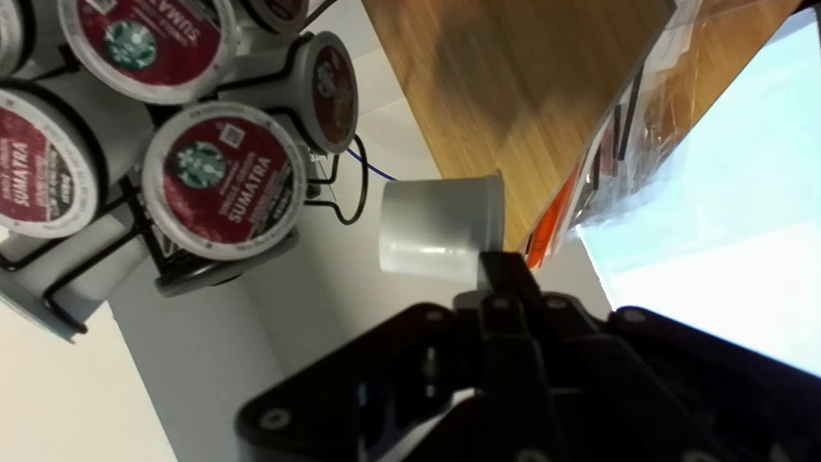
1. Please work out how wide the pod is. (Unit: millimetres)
Approximately 48 mm.
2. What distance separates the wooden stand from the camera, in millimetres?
Approximately 291 mm.
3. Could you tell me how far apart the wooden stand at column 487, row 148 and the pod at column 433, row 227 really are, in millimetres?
Approximately 129 mm.
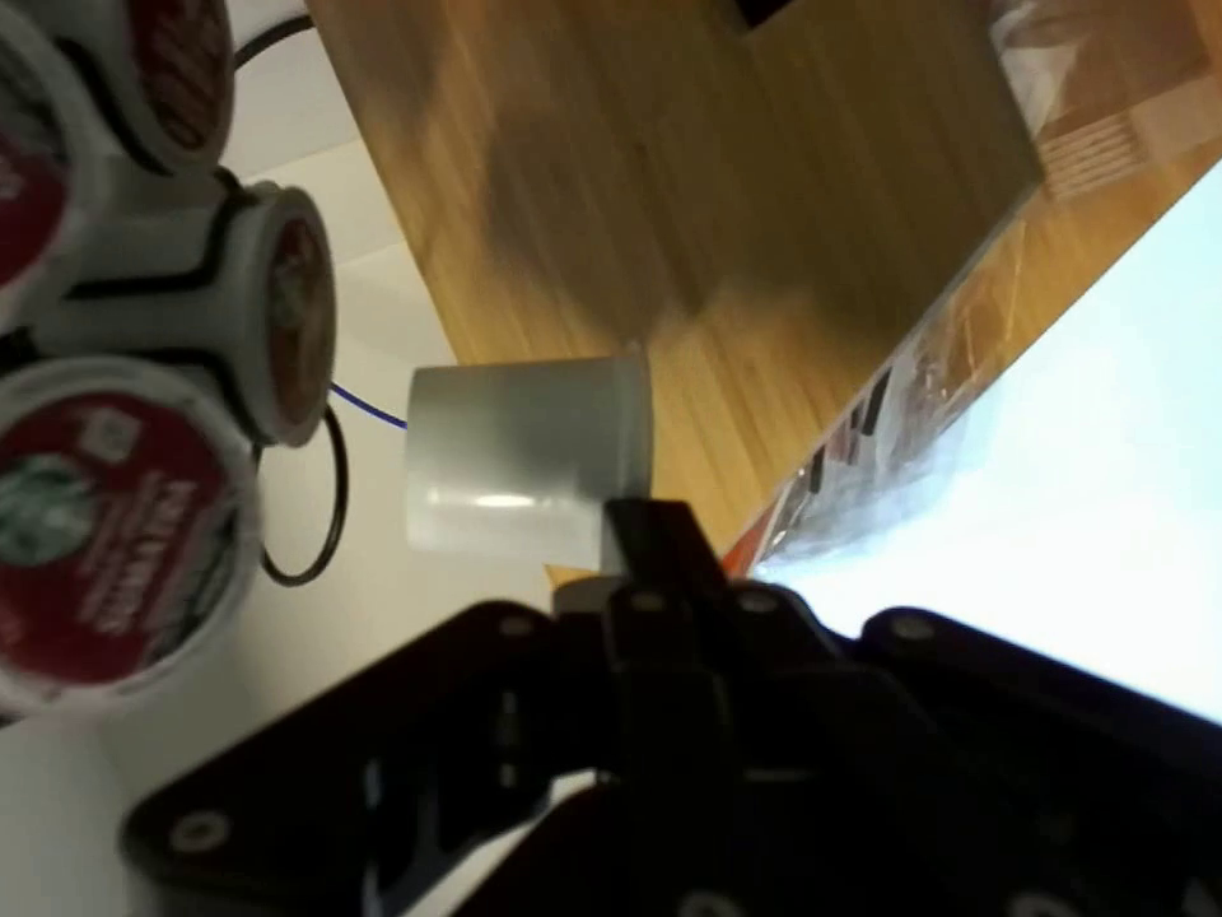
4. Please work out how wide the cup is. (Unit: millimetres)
Approximately 48 mm.
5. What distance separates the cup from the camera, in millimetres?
Approximately 177 mm.
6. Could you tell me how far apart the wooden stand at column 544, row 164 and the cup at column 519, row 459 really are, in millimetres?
Approximately 114 mm.
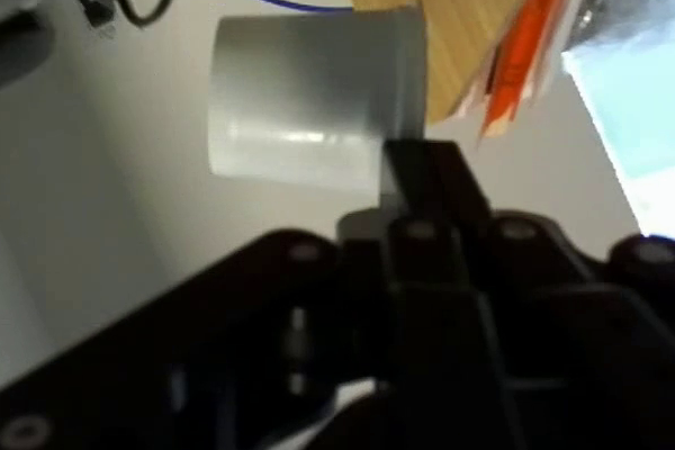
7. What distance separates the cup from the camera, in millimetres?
Approximately 177 mm.
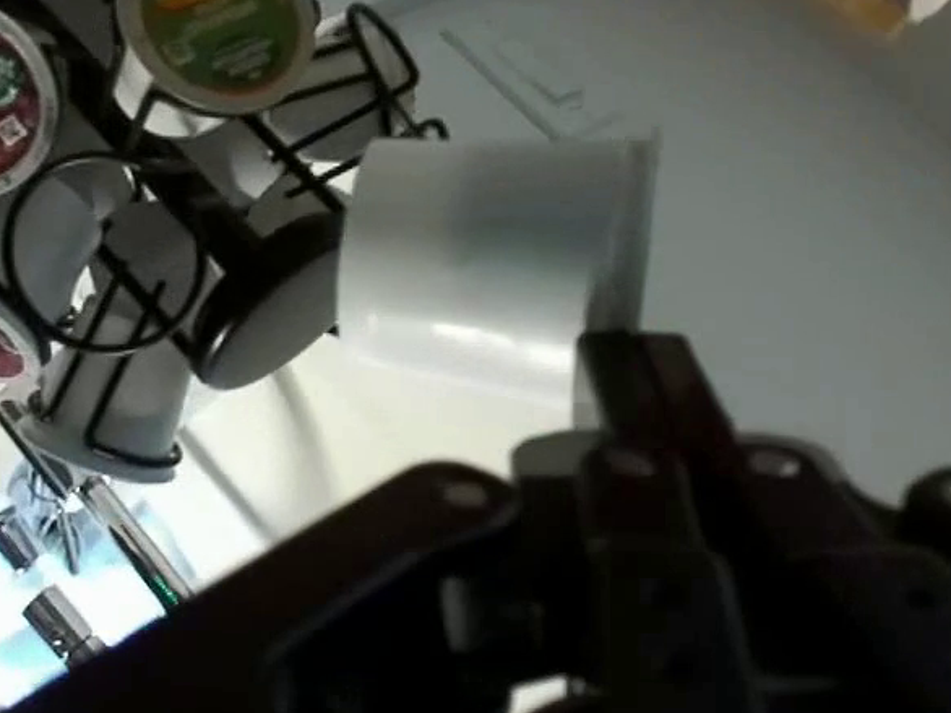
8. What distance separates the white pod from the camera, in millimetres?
Approximately 175 mm.
